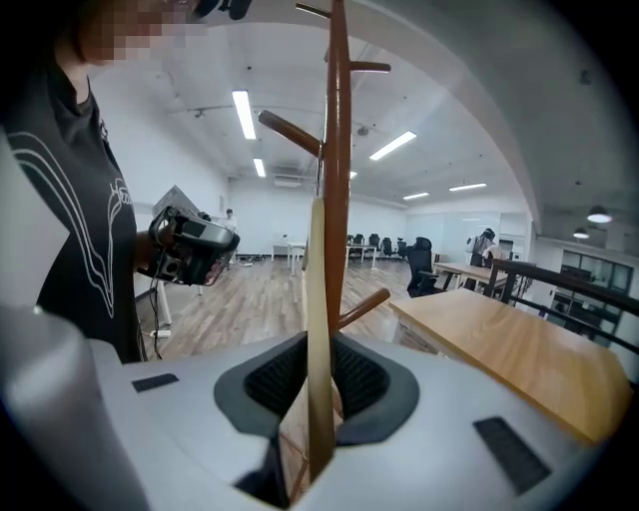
Prompt: From where this photo was taken, how far away is the point at (256, 286)? Roughly is fine. Spell it out.
Response: Two hundred sixty-four centimetres

Prompt: Along the camera's optical axis, how much farther is the point at (248, 212) than the point at (427, 262)? Roughly is fine. Spell it out.
Response: Three hundred nine centimetres

Prompt: Tell me how far into the scene the point at (426, 322) sits, measured from the camera. Roughly is fine. Spell it out.
Response: Forty-nine centimetres

